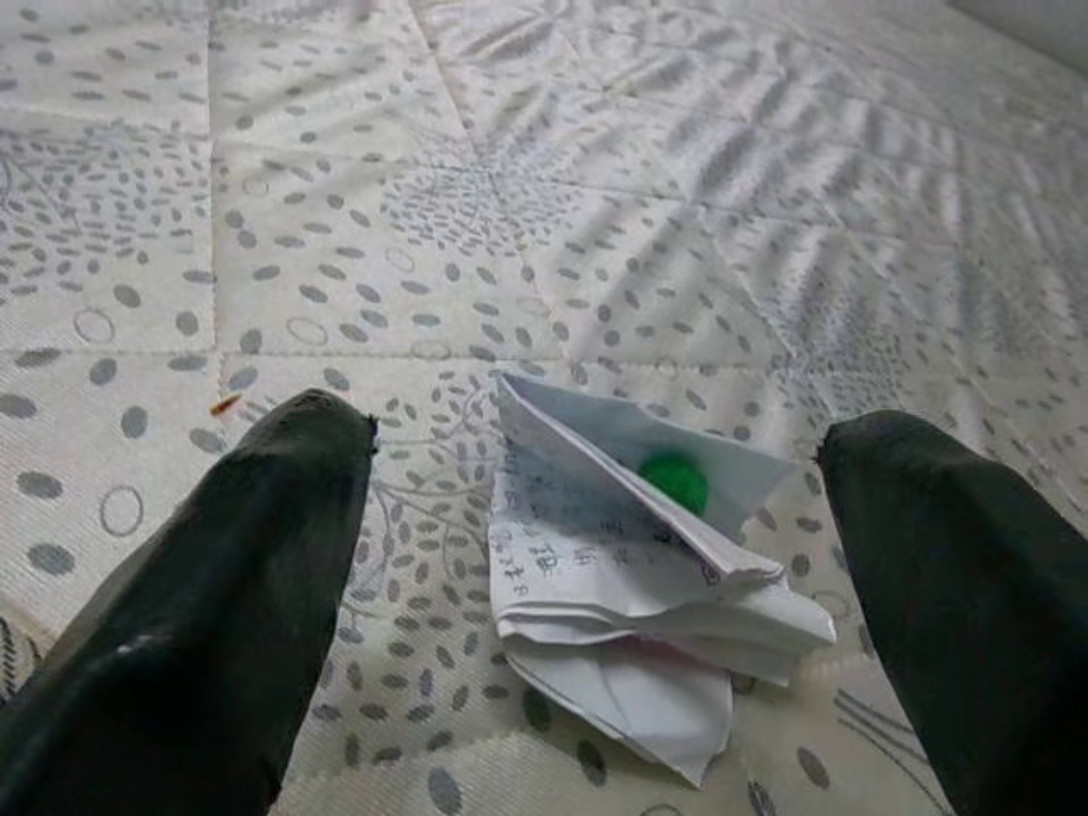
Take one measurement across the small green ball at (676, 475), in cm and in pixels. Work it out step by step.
True size ≈ 1.7 cm
Edge pixels: (651, 457), (706, 497)
Size in the image = √((706 − 651)² + (497 − 457)²) = 68 px
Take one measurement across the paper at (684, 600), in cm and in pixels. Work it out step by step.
True size ≈ 7.8 cm
Edge pixels: (490, 527), (809, 648)
Size in the image = √((809 − 490)² + (648 − 527)²) = 341 px
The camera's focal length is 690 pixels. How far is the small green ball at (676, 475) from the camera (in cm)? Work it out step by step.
Distance from the camera = focal length × true size / size in the image = 690 × 1.7 / 68 = 17.2 cm
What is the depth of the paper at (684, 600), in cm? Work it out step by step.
Distance from the camera = focal length × true size / size in the image = 690 × 7.8 / 341 = 15.8 cm
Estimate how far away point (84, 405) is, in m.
0.152
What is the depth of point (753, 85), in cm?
46.1
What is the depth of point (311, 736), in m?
0.126
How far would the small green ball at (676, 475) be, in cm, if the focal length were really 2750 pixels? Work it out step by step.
Distance from the camera = focal length × true size / size in the image = 2750 × 1.7 / 68 = 68.8 cm
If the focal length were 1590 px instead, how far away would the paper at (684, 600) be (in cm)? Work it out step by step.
Distance from the camera = focal length × true size / size in the image = 1590 × 7.8 / 341 = 36.4 cm
